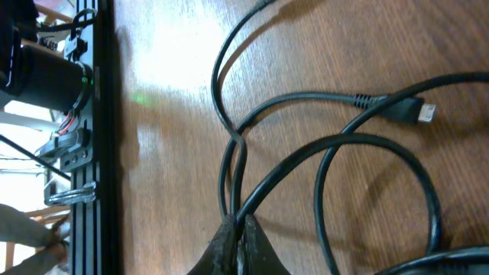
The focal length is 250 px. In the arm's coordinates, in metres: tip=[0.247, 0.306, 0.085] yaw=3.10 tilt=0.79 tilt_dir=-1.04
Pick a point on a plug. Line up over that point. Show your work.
Plug: at (409, 111)
Going straight down, the gripper lands at: (305, 211)
Gap right in the image ≈ 0.068 m
Gap up in the image ≈ 0.060 m
Image right, in the arm's axes = (cos(yaw), sin(yaw)) = (cos(3.10), sin(3.10)) = (-0.999, 0.042)
Image up, in the arm's axes = (-sin(yaw), cos(yaw)) = (-0.042, -0.999)
Move = gap right · image right + gap up · image up = 0.068 · (-0.999, 0.042) + 0.060 · (-0.042, -0.999) = (-0.070, -0.057) m
Goal = tip + move = (0.247, 0.306) + (-0.070, -0.057) = (0.177, 0.249) m
Distance to move = √((-0.070)² + (-0.057)²) = 0.090 m
Already lined up (within 0.02 m)? 0.090 ≥ 0.02, so no
